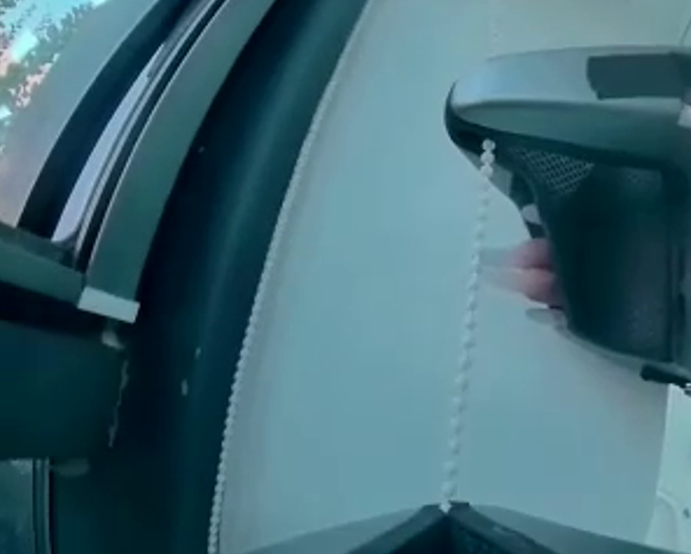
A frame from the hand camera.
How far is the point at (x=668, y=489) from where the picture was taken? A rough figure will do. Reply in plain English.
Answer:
Close to 97 cm.
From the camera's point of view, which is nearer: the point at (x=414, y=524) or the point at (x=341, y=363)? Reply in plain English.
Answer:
Closer: the point at (x=414, y=524)
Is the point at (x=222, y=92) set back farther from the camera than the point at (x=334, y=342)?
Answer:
yes
